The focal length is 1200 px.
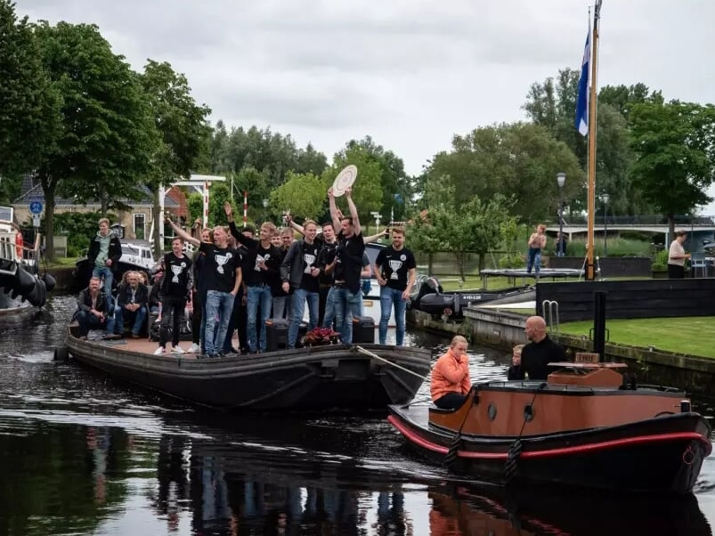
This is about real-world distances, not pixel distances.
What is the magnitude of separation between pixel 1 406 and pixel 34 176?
146ft

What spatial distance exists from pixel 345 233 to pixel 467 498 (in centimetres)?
584

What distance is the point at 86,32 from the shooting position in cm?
5994

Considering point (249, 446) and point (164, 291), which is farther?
point (164, 291)

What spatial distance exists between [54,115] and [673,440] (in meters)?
45.7

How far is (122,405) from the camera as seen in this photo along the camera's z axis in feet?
60.9

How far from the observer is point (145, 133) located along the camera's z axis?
61833mm

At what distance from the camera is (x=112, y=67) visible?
5968 cm

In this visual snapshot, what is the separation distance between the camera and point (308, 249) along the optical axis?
58.4ft

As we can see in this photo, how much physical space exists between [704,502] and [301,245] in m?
7.67

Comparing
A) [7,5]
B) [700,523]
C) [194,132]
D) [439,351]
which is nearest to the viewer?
[700,523]

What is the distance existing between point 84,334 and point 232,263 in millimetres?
7314

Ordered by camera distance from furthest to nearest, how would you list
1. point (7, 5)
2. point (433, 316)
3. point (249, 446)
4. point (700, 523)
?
point (7, 5)
point (433, 316)
point (249, 446)
point (700, 523)

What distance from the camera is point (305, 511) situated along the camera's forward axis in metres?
11.4

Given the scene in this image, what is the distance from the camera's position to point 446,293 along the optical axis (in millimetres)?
33911

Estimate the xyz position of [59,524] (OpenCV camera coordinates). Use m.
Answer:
(-2.61, 2.25, 10.63)

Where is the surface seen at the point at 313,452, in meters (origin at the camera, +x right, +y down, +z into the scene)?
(-0.53, 2.23, 14.57)

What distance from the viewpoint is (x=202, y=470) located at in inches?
529

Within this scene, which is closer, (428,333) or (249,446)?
(249,446)

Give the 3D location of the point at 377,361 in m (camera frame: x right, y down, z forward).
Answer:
(0.27, 1.27, 16.42)

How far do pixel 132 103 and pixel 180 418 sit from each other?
45744 millimetres

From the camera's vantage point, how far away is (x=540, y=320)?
13229 mm
